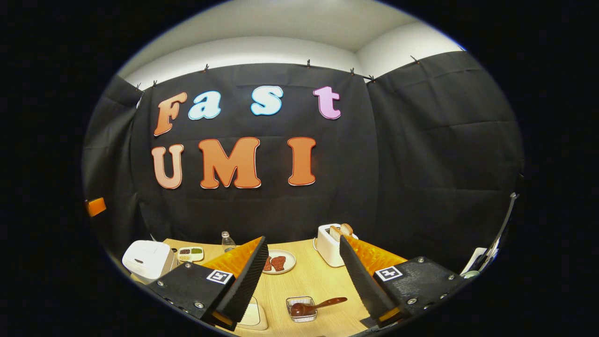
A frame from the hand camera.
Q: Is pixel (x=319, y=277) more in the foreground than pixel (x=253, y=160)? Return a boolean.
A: True
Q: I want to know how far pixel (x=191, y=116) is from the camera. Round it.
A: 0.71 m.
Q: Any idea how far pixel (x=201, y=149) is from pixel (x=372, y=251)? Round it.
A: 0.93 m.
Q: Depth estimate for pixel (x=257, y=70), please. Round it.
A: 0.79 m.
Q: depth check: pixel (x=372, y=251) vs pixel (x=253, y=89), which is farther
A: Pixel (x=253, y=89).
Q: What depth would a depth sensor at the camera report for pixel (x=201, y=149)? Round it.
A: 0.74 m.
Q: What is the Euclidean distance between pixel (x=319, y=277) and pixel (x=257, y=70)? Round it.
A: 1.38 m.
